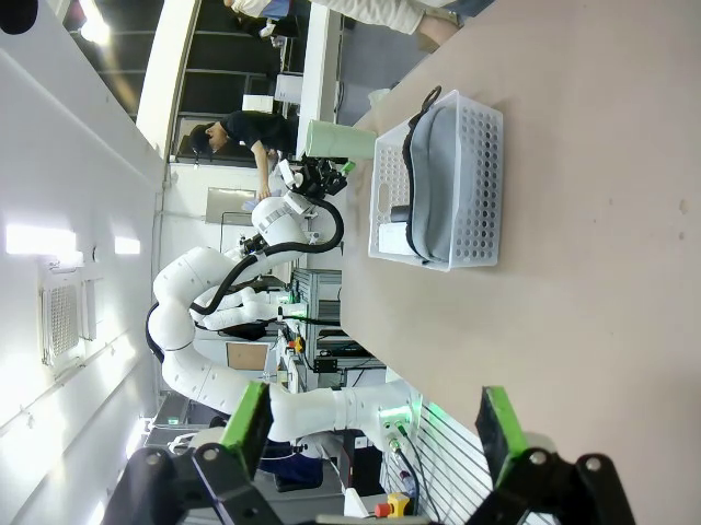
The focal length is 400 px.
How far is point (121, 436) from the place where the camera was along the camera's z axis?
3.432 metres

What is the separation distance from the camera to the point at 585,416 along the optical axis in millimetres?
304

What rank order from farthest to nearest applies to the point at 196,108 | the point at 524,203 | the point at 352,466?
1. the point at 196,108
2. the point at 352,466
3. the point at 524,203

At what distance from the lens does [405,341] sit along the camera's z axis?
71.5cm

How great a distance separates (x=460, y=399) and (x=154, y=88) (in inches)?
236.36

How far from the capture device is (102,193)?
307.7cm

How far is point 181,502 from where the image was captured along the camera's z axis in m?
0.090

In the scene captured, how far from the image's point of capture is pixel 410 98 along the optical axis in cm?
71.9

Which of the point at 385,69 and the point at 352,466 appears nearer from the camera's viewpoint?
the point at 352,466

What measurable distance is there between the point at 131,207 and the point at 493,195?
14.707ft

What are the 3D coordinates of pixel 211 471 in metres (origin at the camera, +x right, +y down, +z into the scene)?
(-0.036, 0.053, 0.089)

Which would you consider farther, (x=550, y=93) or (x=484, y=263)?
(x=484, y=263)

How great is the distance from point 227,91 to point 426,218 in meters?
6.034

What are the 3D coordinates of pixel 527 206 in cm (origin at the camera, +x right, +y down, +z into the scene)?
(19.5, -7.1, 40.4)

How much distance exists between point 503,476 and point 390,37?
325.8 cm

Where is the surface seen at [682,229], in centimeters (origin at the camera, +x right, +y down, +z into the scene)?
(24.8, -3.1, 21.9)

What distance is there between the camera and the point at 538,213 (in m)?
0.386

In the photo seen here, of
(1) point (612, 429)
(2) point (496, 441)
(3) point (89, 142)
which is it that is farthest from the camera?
(3) point (89, 142)

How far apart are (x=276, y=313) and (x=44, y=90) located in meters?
2.127

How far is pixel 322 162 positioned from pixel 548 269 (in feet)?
2.423

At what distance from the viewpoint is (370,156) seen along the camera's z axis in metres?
0.916

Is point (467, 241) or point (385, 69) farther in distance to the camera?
point (385, 69)

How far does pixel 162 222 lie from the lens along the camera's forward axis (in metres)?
5.234
